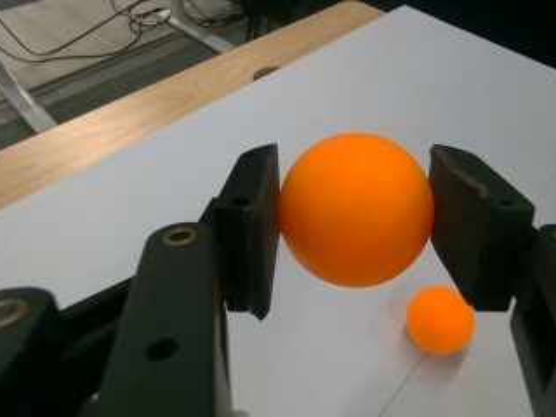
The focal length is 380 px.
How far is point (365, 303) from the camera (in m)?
0.255
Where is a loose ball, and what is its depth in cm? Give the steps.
Position in the image: (440, 318)
Opposite edges: (414, 296), (464, 346)
Size in pixels = √((464 - 414)² + (346 - 296)²) = 71 px
Physical size ≈ 3.9 cm
Distance = focal length · physical size / size in pixels = 380 · 3.9 / 71 = 20.9 cm
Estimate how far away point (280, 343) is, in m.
0.235
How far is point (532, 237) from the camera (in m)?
0.082
